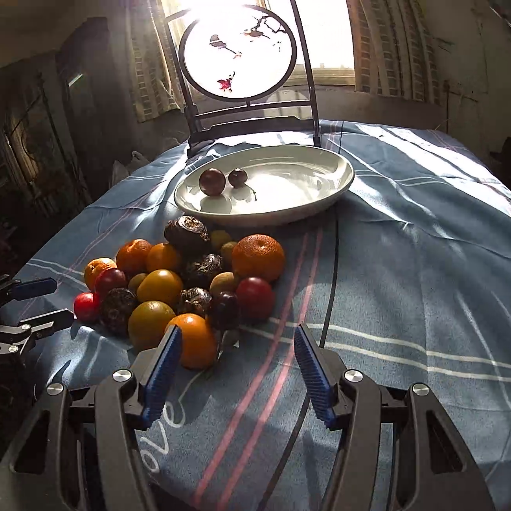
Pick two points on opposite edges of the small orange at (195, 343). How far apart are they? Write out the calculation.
Real size ≈ 4.0 cm
Endpoints: (181, 314), (207, 368)
Apparent size = √((207 − 181)² + (368 − 314)²) = 60 px
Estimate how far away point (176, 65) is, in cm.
47.6
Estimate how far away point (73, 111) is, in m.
1.280
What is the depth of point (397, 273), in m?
0.180
